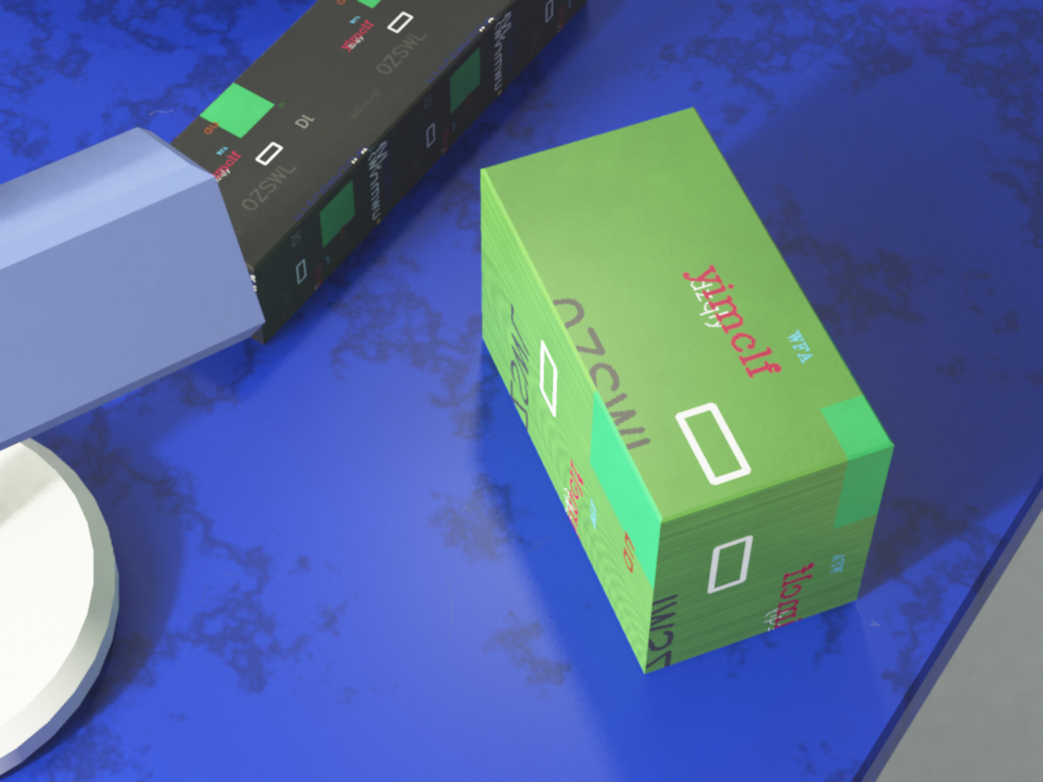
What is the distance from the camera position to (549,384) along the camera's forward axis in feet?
2.04

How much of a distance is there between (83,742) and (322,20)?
236 mm

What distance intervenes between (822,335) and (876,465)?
37 millimetres

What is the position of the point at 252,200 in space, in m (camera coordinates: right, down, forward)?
(-0.078, -0.055, 0.667)

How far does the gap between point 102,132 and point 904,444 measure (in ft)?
0.88

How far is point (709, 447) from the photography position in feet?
1.87

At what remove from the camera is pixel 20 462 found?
63.6 cm

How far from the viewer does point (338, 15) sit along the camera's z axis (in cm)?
71.1

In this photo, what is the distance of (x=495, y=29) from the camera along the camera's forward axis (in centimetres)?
71.4

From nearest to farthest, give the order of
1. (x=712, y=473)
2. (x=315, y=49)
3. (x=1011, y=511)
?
1. (x=712, y=473)
2. (x=1011, y=511)
3. (x=315, y=49)

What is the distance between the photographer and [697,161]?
2.047 ft

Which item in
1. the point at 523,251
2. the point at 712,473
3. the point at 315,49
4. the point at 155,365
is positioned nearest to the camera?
the point at 155,365

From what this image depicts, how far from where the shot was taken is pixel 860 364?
0.68 meters

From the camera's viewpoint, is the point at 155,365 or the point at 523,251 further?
the point at 523,251

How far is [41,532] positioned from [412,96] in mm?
173

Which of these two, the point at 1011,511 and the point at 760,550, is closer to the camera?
the point at 760,550

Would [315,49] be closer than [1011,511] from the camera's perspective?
No

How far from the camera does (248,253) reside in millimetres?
656

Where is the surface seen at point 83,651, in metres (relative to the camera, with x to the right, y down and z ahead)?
(-0.114, 0.068, 0.604)

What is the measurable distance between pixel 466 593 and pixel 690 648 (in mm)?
64

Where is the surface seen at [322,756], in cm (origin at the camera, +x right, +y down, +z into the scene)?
(-5.2, 9.5, 60.4)

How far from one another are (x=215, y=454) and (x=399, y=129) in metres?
0.11

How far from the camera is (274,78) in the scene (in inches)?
27.37
